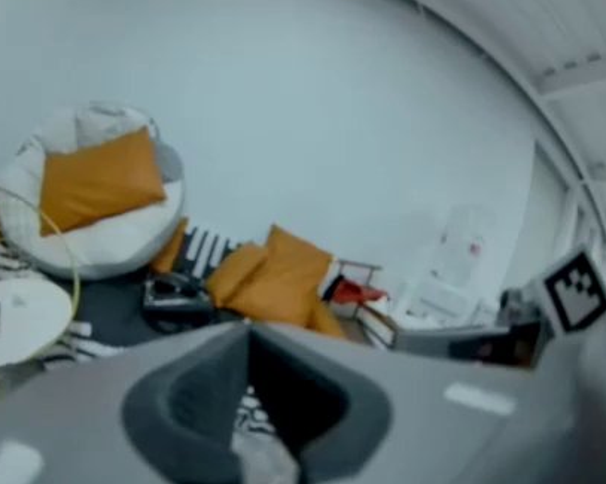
1. checking depth order, the spot at pixel 70,243 or the spot at pixel 319,39 nearer the camera? Answer in JSON.
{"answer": "spot at pixel 70,243"}
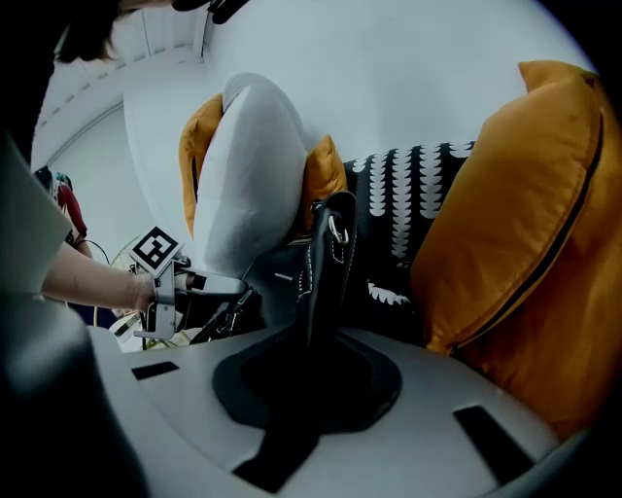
2. checking depth order, the spot at pixel 405,210 or the spot at pixel 432,291 nearer the camera? Answer in JSON.
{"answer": "spot at pixel 432,291"}
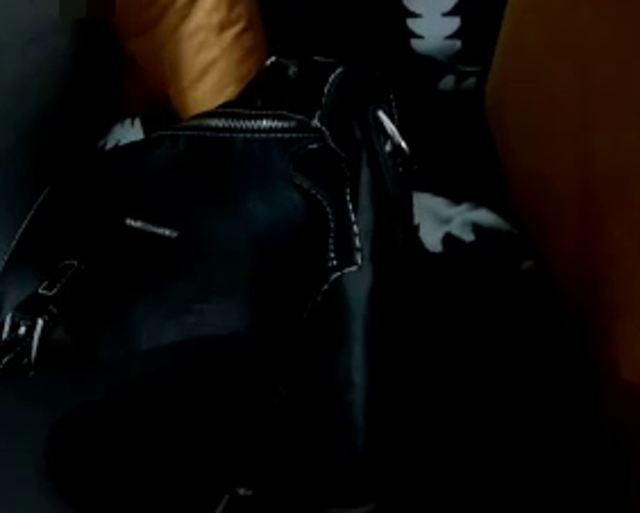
3. checking depth order, the spot at pixel 139,60 or the spot at pixel 480,221 nearer the camera? Answer in JSON.
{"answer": "spot at pixel 480,221"}
